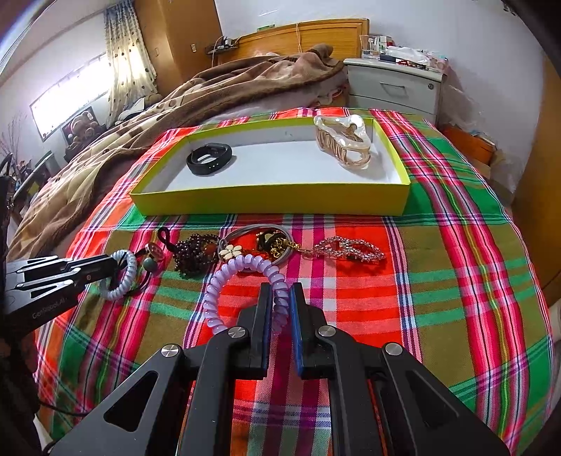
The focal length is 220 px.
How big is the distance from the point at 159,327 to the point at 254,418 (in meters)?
0.09

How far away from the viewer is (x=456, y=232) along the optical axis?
14.0cm

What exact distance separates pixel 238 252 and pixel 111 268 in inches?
5.22

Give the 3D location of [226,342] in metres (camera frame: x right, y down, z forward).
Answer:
(-0.019, 0.041, 0.069)

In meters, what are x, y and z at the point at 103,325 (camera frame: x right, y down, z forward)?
(-0.157, 0.085, 0.128)

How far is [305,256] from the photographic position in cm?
15.4

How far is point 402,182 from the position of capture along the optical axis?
0.16 meters

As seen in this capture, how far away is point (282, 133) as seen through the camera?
0.27 meters

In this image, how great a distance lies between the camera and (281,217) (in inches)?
7.15

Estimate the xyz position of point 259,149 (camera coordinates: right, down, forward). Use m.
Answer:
(-0.028, -0.103, 0.272)

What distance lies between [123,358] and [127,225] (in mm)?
159

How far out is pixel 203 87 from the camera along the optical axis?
1050 mm

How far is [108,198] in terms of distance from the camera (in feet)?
0.90

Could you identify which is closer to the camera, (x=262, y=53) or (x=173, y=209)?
(x=173, y=209)

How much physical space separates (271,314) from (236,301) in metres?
0.05

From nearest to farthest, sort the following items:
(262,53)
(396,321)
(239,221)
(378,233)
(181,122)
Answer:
(396,321), (378,233), (239,221), (181,122), (262,53)

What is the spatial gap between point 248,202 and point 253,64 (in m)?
1.38

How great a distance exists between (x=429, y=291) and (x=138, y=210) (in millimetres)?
288

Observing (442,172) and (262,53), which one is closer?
(442,172)

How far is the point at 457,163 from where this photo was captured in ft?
0.67

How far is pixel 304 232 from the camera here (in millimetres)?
167

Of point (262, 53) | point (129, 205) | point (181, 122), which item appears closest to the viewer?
point (129, 205)

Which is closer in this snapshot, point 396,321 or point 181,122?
point 396,321
